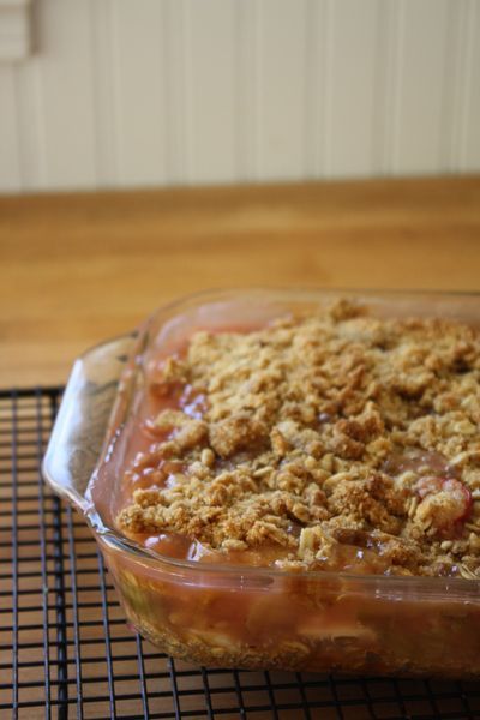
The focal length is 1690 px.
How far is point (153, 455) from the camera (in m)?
0.73
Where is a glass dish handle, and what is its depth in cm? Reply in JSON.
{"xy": [84, 419], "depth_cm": 77.1}
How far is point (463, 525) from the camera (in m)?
0.67
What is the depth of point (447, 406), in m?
0.74
